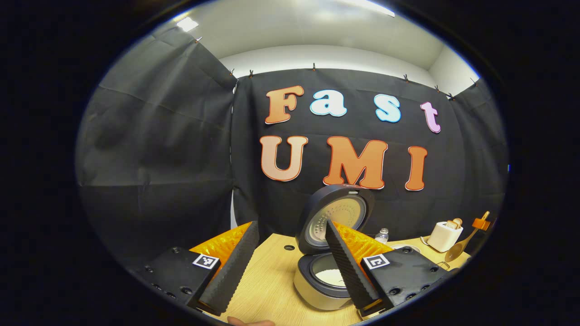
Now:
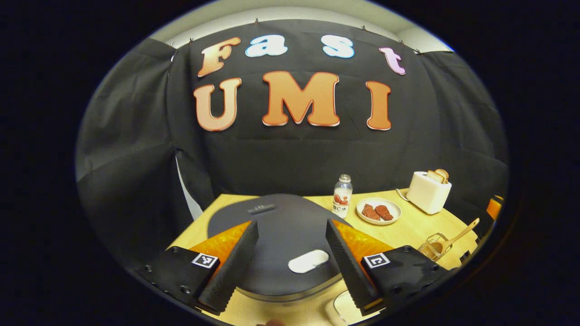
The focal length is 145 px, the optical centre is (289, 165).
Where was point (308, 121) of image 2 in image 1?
[360, 184]
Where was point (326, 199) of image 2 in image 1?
hidden
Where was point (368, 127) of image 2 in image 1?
[405, 189]
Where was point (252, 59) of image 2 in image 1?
[316, 117]
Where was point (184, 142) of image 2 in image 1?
[242, 181]
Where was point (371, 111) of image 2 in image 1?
[410, 174]
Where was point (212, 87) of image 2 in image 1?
[279, 139]
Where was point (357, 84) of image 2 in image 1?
[401, 150]
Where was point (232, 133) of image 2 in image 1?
[293, 186]
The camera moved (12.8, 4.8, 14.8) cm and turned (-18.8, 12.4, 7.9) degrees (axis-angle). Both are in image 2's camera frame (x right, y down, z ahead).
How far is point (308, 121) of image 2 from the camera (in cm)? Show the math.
In image 1: (360, 184)
Lens distortion: too large to triangulate
Depth by eye ≈ 60.7 cm
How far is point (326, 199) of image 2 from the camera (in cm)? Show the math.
In image 1: hidden, so can't triangulate
Depth by eye ≈ 65.6 cm
